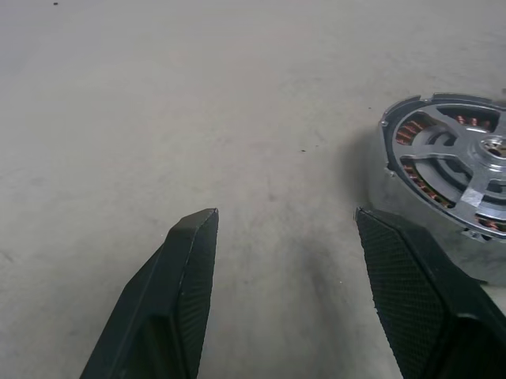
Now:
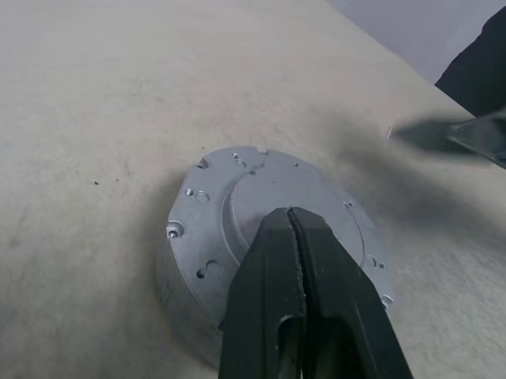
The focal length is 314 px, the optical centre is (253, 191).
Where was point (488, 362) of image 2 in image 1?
out of view
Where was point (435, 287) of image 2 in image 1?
out of view
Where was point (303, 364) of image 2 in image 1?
on the gripper
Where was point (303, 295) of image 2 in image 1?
on the gripper
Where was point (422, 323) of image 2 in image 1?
out of view
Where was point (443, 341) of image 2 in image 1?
out of view
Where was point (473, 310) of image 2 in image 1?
out of view
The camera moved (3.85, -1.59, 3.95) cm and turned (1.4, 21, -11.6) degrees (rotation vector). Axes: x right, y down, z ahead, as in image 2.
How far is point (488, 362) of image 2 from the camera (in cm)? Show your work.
In image 1: out of view, so can't triangulate
Depth ~ 16.1 cm
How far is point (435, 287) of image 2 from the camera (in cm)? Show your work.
In image 1: out of view, so can't triangulate
Depth ~ 18.4 cm
